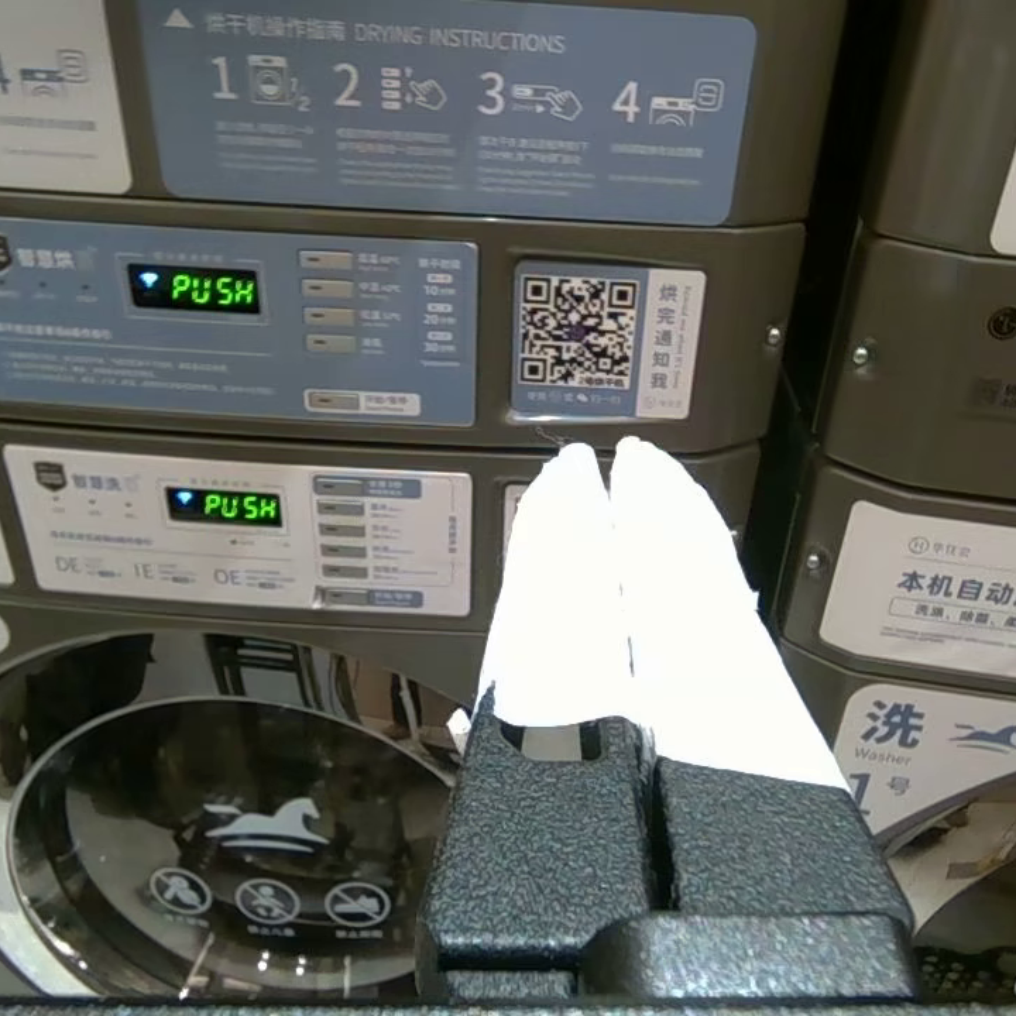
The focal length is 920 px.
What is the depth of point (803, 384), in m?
0.567
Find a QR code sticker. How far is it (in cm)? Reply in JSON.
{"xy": [580, 312], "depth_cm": 48.8}
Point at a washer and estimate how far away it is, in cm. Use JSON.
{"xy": [141, 625], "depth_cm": 60.0}
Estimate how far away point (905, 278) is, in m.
0.467
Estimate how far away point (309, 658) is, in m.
0.622
